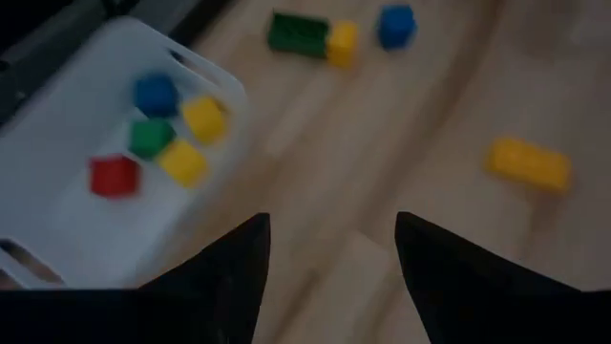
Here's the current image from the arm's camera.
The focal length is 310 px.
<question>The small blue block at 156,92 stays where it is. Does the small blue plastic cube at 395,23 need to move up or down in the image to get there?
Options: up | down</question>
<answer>down</answer>
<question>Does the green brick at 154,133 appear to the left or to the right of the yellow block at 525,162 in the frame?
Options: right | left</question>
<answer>left</answer>
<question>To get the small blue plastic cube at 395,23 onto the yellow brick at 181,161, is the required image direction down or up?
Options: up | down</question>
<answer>down</answer>
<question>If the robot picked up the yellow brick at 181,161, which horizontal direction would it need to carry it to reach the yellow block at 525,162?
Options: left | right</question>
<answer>right</answer>
